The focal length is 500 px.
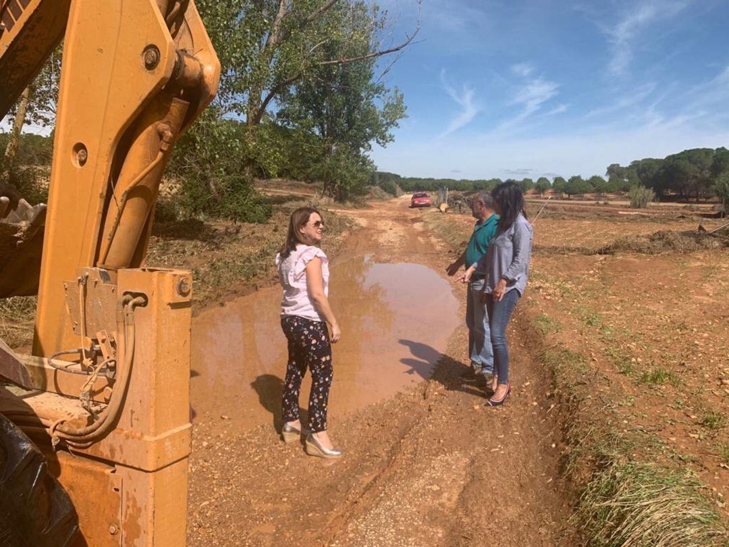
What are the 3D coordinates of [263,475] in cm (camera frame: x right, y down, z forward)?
(-80, 159, 397)

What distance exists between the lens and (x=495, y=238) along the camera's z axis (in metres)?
5.04

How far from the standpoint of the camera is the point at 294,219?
13.5 feet

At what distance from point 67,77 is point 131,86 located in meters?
0.36

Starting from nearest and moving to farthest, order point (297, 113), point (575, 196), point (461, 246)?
1. point (461, 246)
2. point (297, 113)
3. point (575, 196)

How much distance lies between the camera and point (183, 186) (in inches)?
623

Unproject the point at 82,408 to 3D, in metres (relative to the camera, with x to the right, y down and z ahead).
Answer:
(-1.13, 0.54, 2.02)

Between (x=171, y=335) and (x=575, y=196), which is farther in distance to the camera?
(x=575, y=196)

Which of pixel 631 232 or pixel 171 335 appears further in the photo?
pixel 631 232

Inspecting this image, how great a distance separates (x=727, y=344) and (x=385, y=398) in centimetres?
444

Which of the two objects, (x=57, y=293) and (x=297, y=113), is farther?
(x=297, y=113)

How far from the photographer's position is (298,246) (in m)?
4.19

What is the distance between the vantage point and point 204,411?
4.98 meters

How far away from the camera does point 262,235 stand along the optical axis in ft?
53.4

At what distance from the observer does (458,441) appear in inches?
178

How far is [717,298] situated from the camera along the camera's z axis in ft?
29.1

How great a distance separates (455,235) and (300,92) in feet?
54.5

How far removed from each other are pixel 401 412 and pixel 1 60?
4.26m

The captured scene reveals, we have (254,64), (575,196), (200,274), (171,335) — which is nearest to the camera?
(171,335)

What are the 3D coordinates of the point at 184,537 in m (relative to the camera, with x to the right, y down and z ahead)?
(-0.71, 1.04, 2.00)

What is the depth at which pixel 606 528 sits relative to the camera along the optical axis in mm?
3059

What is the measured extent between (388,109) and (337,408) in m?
31.9

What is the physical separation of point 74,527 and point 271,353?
4.98m
